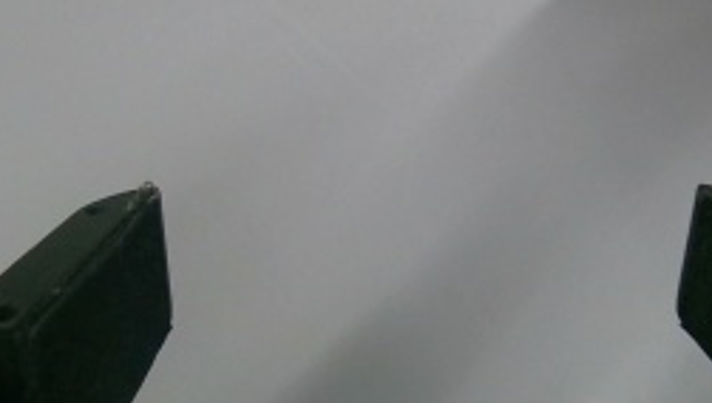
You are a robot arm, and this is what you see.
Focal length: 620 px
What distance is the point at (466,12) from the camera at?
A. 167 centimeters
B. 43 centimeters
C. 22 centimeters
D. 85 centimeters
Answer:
C. 22 centimeters
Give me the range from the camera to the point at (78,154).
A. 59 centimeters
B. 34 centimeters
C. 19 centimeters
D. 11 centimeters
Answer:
C. 19 centimeters
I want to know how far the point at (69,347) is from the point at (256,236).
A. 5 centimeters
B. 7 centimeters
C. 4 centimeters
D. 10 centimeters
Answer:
D. 10 centimeters
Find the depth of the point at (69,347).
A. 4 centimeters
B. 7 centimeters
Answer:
B. 7 centimeters
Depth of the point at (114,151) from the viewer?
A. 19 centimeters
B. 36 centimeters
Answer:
A. 19 centimeters
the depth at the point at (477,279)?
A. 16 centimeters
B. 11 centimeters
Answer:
A. 16 centimeters
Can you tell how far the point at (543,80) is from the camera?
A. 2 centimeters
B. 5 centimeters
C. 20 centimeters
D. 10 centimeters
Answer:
C. 20 centimeters
